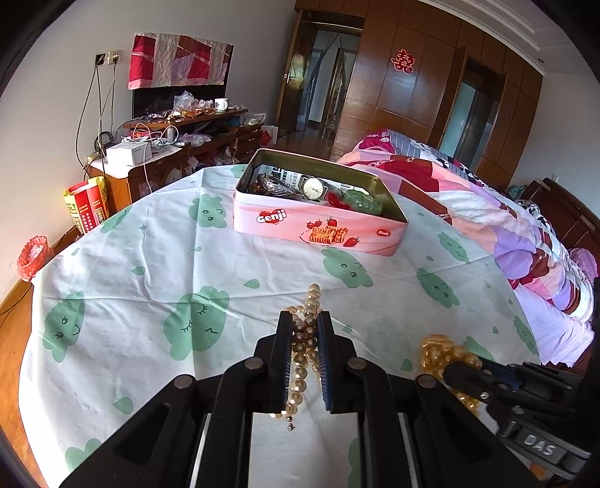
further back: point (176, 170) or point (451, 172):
Point (176, 170)
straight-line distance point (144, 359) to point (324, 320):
122 mm
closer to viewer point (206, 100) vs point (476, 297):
Point (476, 297)
